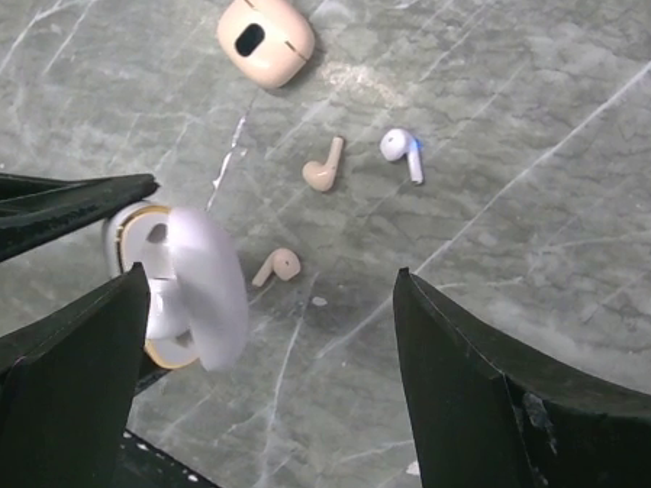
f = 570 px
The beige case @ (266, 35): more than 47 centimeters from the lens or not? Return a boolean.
False
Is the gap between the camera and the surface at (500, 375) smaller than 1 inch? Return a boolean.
False
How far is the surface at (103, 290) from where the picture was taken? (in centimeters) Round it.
The surface at (103, 290) sits about 12 centimeters away.
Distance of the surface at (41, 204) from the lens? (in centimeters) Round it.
It's 16 centimeters away.
